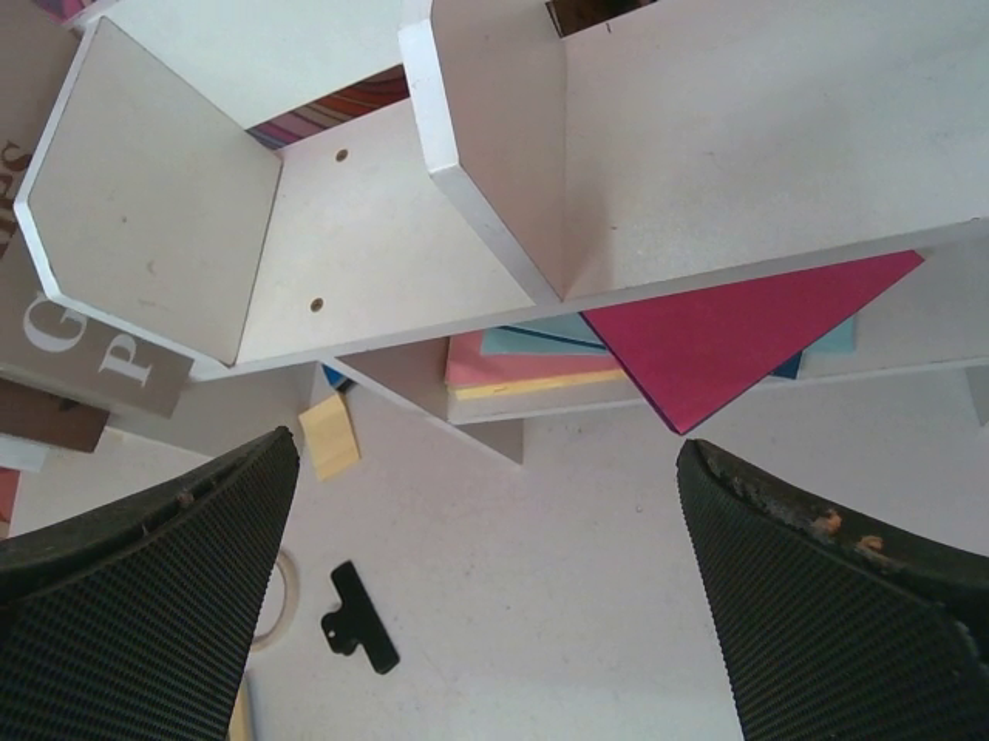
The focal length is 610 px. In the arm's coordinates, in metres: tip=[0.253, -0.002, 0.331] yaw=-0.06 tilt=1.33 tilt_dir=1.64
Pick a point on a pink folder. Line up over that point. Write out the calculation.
Pink folder: pixel (691, 348)
Spot straight below the gripper: (704, 583)
Offset right in the image ≈ 0.029 m, after correcting for the viewing angle (in raw pixels, the point is left of the landing spot)
Offset up in the image ≈ 0.108 m
Image right, in the arm's axes = (cos(yaw), sin(yaw)) = (cos(-0.06), sin(-0.06)) = (0.998, -0.060)
Image up, in the arm's axes = (-sin(yaw), cos(yaw)) = (0.060, 0.998)
Move = offset right × image right + offset up × image up = 0.029 × (0.998, -0.060) + 0.108 × (0.060, 0.998) = (0.035, 0.106) m
Goal = tip + move = (0.253, -0.002) + (0.035, 0.106) = (0.288, 0.104) m
Distance to move = √(0.035² + 0.106²) = 0.112 m
Lined up before moving (within 0.02 m)? 0.112 ≥ 0.02, so no
